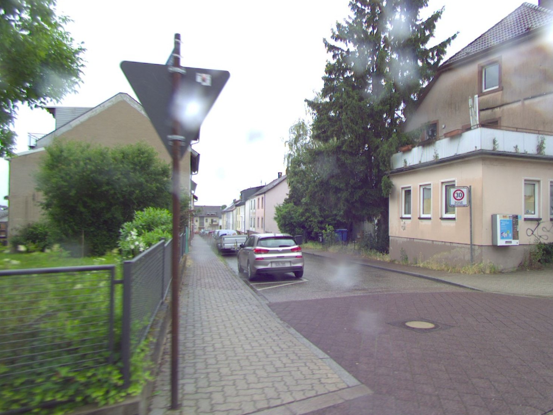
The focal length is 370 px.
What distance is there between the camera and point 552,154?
12.9 meters

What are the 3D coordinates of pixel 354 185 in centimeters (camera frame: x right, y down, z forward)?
(425, -114, 1974)

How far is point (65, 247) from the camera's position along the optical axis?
677 inches

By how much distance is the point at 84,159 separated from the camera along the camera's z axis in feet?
51.9

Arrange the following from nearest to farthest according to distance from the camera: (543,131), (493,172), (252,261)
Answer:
1. (252,261)
2. (493,172)
3. (543,131)

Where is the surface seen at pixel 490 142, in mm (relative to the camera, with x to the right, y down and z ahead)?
(7390, -2157, 12393)

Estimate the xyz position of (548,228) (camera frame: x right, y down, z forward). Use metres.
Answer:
(9.97, 0.73, 12.99)

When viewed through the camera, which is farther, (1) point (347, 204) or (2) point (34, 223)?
(2) point (34, 223)

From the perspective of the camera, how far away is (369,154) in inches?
757

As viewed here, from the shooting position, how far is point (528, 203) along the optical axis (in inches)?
509

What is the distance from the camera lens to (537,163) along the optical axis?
12.9 metres

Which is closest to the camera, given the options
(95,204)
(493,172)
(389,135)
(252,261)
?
(252,261)

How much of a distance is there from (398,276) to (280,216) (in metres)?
24.6

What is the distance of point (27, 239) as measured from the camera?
78.8 feet

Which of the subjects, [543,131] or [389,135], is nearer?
[543,131]

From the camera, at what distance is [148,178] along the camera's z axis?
55.8ft

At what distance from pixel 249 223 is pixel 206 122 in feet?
210

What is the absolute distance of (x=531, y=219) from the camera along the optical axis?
12777 mm

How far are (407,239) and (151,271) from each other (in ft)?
40.5

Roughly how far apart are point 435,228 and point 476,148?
349 centimetres

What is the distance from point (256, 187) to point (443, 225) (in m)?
61.4

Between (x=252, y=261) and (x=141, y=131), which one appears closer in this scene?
(x=252, y=261)

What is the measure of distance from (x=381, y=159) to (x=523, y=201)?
7.08m
